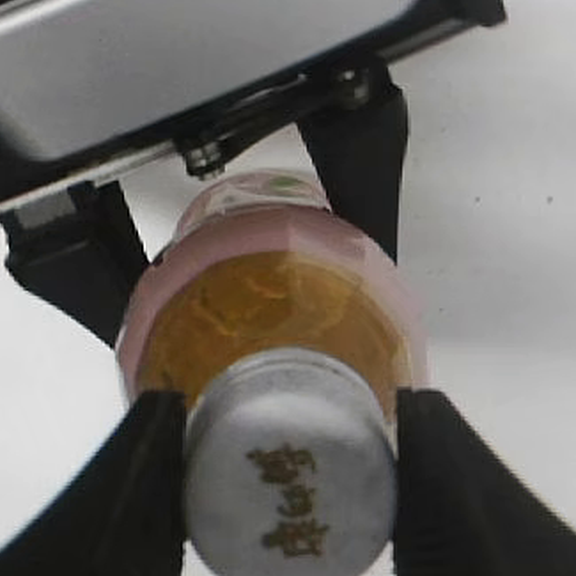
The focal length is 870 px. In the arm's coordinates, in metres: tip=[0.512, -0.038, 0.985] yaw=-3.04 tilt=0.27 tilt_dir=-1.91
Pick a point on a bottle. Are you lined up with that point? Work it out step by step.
Bottle: at (272, 316)
Where the gripper would land: (293, 458)
Offset right in the picture ~ 0.000 m
Offset up in the picture ~ 0.015 m
Picture right, in the arm's axes = (cos(yaw), sin(yaw)) = (cos(-3.04), sin(-3.04)) = (-0.995, -0.101)
Picture up, in the arm's axes = (-sin(yaw), cos(yaw)) = (0.101, -0.995)
Move = offset right * picture right + offset up * picture up = 0.000 * (-0.995, -0.101) + 0.015 * (0.101, -0.995) = (0.002, -0.015) m
Goal = tip + move = (0.512, -0.038) + (0.002, -0.015) = (0.514, -0.053) m
Length of the move = sqrt(0.002**2 + (-0.015)**2) = 0.015 m
Lined up (within 0.02 m)? 0.015 < 0.02, so yes
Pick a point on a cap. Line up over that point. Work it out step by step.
Cap: at (291, 467)
Where the gripper would land: (293, 458)
Offset right in the picture ~ -0.002 m
Offset up in the picture ~ 0.004 m
Picture right, in the arm's axes = (cos(yaw), sin(yaw)) = (cos(-3.04), sin(-3.04)) = (-0.995, -0.101)
Picture up, in the arm's axes = (-sin(yaw), cos(yaw)) = (0.101, -0.995)
Move = offset right * picture right + offset up * picture up = -0.002 * (-0.995, -0.101) + 0.004 * (0.101, -0.995) = (0.002, -0.004) m
Goal = tip + move = (0.512, -0.038) + (0.002, -0.004) = (0.514, -0.042) m
Length of the move = sqrt(0.002**2 + (-0.004)**2) = 0.004 m
Lined up before moving (within 0.02 m)? 0.004 < 0.02, so yes
